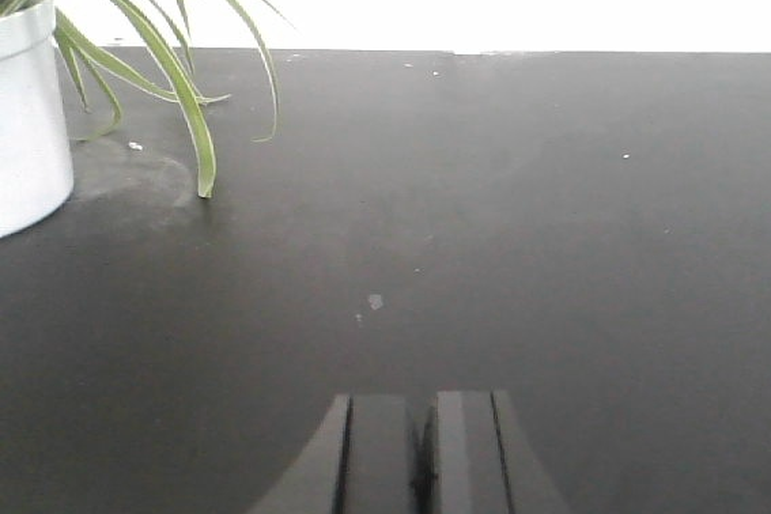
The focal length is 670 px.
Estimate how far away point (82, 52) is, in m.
0.57
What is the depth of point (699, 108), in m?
0.62
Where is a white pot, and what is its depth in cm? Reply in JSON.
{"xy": [34, 146], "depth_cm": 42.3}
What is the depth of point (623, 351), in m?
0.35
